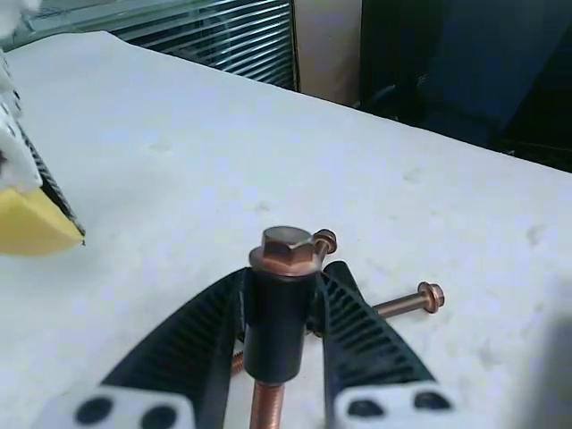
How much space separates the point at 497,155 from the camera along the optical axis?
414mm

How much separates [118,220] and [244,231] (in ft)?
0.331

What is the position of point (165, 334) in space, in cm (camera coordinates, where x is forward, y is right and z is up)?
(9.6, -3.1, -2.9)

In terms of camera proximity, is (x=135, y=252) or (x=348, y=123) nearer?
(x=135, y=252)

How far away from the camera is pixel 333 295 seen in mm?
118

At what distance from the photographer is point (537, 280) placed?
0.933 ft

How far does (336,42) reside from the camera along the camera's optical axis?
1.163 m

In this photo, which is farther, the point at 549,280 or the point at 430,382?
the point at 549,280

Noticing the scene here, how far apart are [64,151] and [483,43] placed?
0.437m

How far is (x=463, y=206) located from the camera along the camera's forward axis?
13.71 inches

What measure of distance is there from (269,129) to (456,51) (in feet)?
0.713

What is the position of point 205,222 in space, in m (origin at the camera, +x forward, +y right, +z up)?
(0.322, -0.072, -0.007)

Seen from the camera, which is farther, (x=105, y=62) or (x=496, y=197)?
(x=105, y=62)

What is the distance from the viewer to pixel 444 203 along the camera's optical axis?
13.77 inches

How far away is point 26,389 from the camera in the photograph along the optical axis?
0.213 metres

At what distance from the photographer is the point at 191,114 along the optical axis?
1.543 feet

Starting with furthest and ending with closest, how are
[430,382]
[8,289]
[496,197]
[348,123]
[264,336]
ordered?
[348,123]
[496,197]
[8,289]
[264,336]
[430,382]

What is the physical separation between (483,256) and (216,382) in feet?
0.867

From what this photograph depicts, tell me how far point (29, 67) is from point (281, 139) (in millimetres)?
412

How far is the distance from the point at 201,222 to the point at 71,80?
1.189 ft

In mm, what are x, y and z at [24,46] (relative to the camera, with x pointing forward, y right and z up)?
(650, -438, 273)

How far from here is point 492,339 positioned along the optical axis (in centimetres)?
24.6

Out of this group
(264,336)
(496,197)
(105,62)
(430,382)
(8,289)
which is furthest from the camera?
(105,62)
